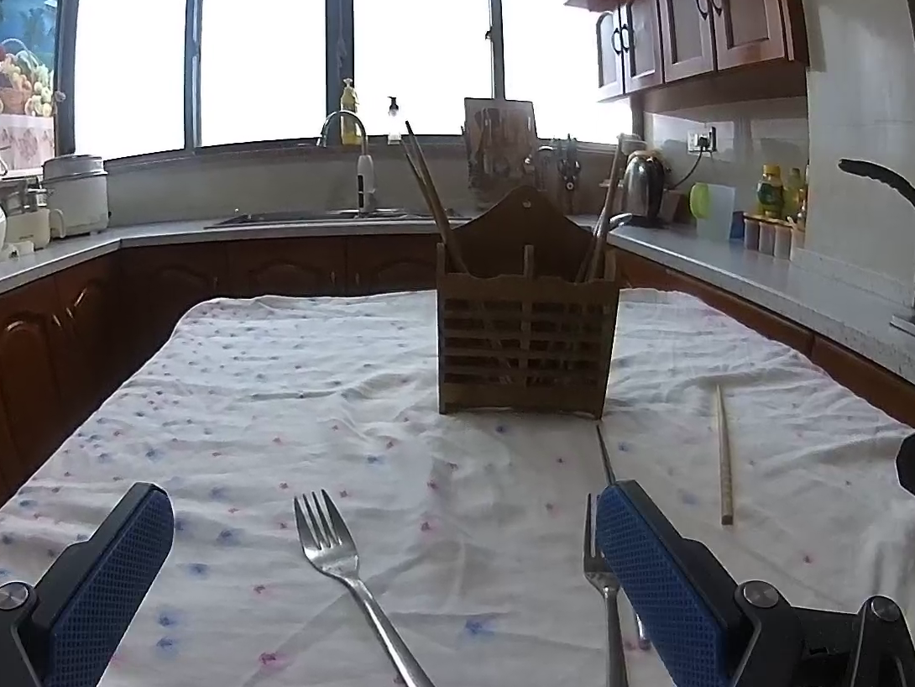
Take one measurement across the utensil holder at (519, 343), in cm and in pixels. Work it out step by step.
Real size ≈ 14.4 cm
Opposite edges: (438, 329), (614, 334)
Size in the image = √((614 - 438)² + (334 - 329)²) = 176 px
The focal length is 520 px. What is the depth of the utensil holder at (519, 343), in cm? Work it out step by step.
Distance = focal length · real size / size in the image = 520 · 14.4 / 176 = 42.5 cm
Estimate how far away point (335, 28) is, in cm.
189.4
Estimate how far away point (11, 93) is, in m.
1.54
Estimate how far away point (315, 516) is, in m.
0.28
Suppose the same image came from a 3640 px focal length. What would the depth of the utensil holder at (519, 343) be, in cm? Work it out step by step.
Distance = focal length · real size / size in the image = 3640 · 14.4 / 176 = 297.8 cm
